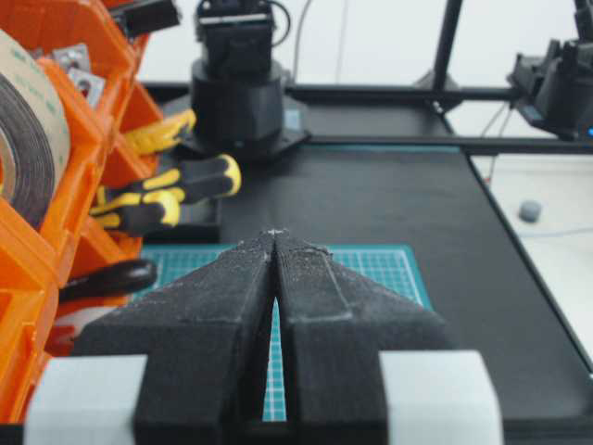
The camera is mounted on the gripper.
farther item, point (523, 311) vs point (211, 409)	point (523, 311)
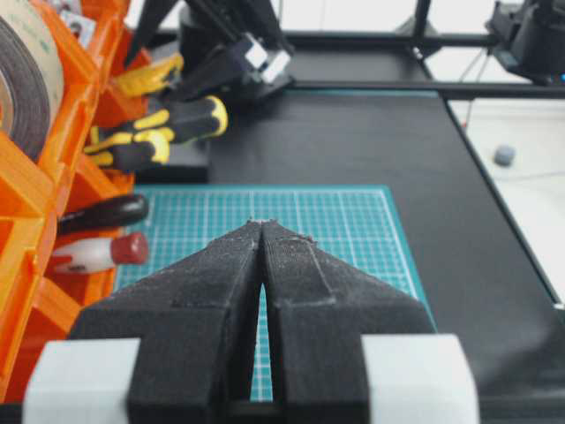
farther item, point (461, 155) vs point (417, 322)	point (461, 155)
